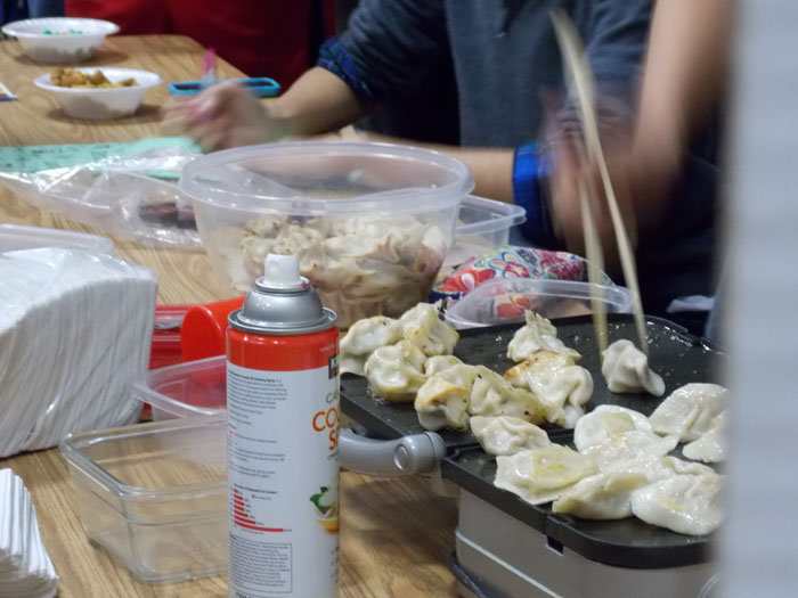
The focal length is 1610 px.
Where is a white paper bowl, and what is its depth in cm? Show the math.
Pixel: (102, 96)
Edge pixels: (38, 87), (160, 82)
Span in the image = √((160 − 38)² + (87 − 82)²) = 122 px
True span ≈ 16.0 cm
Depth = focal length × true span ÷ span in the image = 1610 × 16.0 ÷ 122 = 211.1 cm
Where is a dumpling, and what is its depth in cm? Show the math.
Pixel: (542, 472)
Edge pixels: (494, 481), (594, 465)
Span in the image = √((594 − 494)² + (481 − 465)²) = 101 px
True span ≈ 6.2 cm
Depth = focal length × true span ÷ span in the image = 1610 × 6.2 ÷ 101 = 98.8 cm
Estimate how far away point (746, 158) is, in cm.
57.1
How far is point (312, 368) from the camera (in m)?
0.930
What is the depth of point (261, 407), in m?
0.931
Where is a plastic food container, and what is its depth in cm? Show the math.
Pixel: (331, 219)
Edge pixels: (180, 187), (452, 230)
Span in the image = √((452 − 180)² + (230 − 187)²) = 275 px
True span ≈ 23.7 cm
Depth = focal length × true span ÷ span in the image = 1610 × 23.7 ÷ 275 = 138.8 cm
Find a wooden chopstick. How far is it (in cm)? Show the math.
Pixel: (596, 157)
Edge pixels: (559, 10), (641, 349)
Span in the image = √((641 − 559)² + (349 − 10)²) = 349 px
True span ≈ 26.8 cm
Depth = focal length × true span ÷ span in the image = 1610 × 26.8 ÷ 349 = 123.6 cm
